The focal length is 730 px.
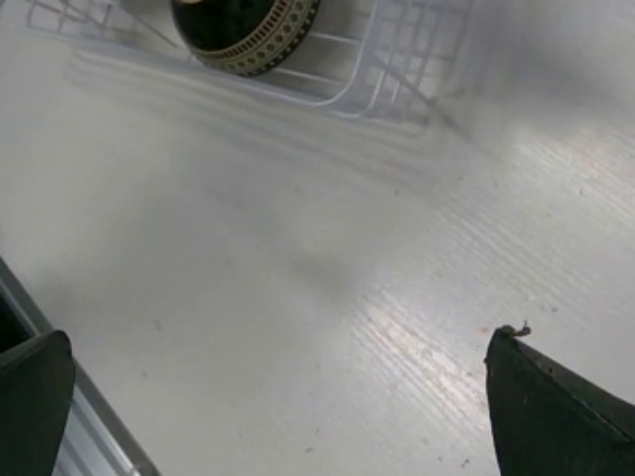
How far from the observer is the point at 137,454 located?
22.14 inches

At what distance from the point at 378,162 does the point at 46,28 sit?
0.40m

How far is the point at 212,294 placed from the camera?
21.33 inches

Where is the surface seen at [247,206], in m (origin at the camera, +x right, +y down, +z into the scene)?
(-0.052, -0.023, 0.535)

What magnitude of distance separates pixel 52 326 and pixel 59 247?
0.232 feet

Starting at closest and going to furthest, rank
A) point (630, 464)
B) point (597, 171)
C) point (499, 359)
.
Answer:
point (630, 464) → point (499, 359) → point (597, 171)

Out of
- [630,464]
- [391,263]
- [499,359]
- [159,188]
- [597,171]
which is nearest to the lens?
[630,464]

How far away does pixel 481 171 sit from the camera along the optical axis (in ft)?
1.45

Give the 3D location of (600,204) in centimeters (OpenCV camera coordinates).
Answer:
(15.6, -1.8, 40.2)

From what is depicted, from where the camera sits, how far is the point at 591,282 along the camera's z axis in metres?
0.40

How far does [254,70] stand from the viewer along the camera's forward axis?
49.6 cm

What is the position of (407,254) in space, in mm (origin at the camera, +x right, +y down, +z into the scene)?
(57, 11, 461)

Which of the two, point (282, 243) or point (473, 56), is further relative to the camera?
point (282, 243)

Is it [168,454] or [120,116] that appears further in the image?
[120,116]

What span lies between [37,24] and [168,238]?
290 millimetres

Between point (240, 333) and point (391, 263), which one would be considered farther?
point (240, 333)

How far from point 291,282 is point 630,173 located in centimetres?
22.7

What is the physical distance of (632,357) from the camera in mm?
383

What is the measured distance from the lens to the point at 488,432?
41.8 cm

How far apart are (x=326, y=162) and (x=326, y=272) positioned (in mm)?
76

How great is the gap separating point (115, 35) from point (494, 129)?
36.3 centimetres

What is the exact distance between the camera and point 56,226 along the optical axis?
650 mm

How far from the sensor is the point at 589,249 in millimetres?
402
